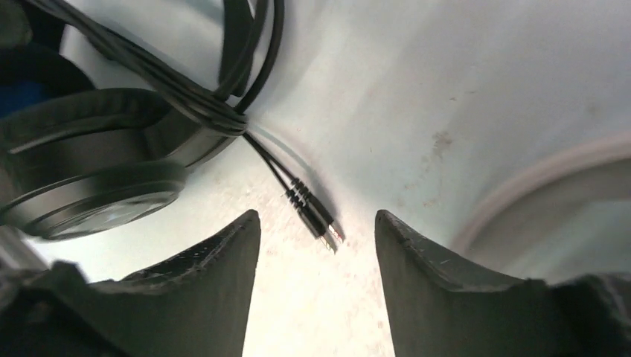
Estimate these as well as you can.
1. Is the headphones seen at <101, 149> leftward or rightward of the gripper? Tell me briefly.
Left, judging by the image.
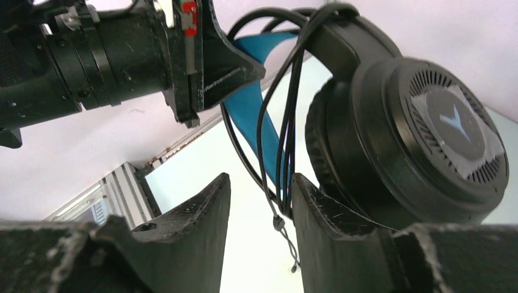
2. Is the headphones seen at <405, 146> leftward or rightward of the gripper? Tell me briefly.
Right, judging by the image.
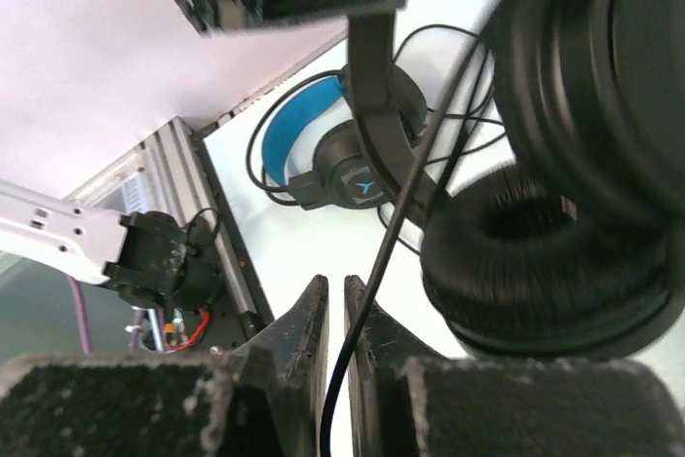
3. Is the large black ear cup seen at <544, 282> leftward or rightward of the gripper? Tell me briefly.
Right, judging by the image.
